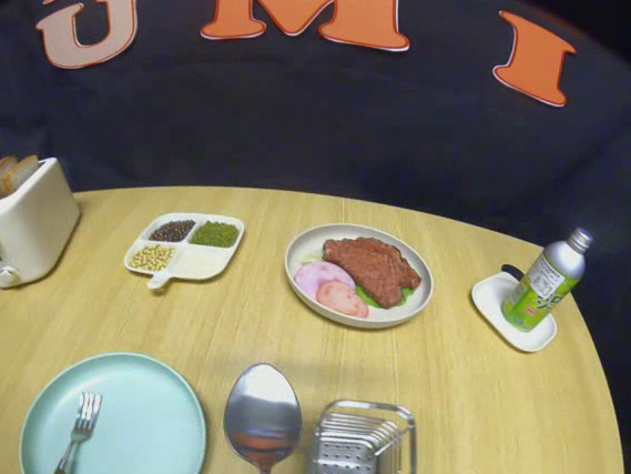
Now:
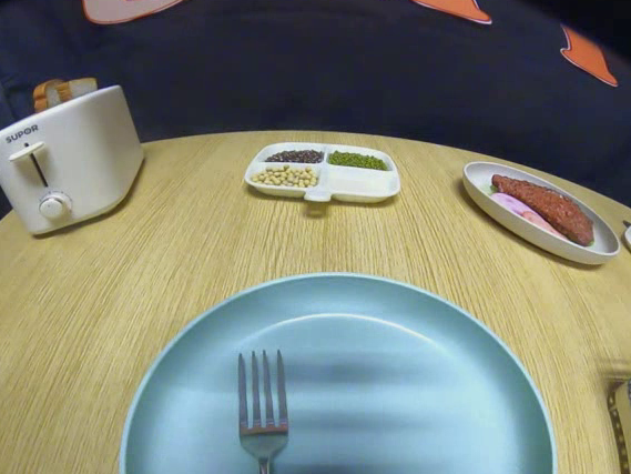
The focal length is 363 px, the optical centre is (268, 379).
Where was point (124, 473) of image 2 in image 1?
[21, 442]
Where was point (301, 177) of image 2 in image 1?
[161, 257]
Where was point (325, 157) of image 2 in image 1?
[192, 231]
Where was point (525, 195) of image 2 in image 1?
[345, 260]
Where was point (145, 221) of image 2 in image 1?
[63, 287]
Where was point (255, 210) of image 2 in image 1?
[126, 285]
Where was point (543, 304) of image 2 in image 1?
[288, 365]
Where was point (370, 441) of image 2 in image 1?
[123, 441]
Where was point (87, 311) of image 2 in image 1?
[21, 355]
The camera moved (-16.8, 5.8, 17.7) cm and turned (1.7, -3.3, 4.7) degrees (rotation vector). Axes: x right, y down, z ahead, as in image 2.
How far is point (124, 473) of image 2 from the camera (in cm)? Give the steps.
Match in image 1: (21, 442)
Lens distortion: too large to triangulate
Depth ≈ 14.2 cm
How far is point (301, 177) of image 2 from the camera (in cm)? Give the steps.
Match in image 1: (161, 257)
Lens distortion: too large to triangulate
Depth ≈ 30.2 cm
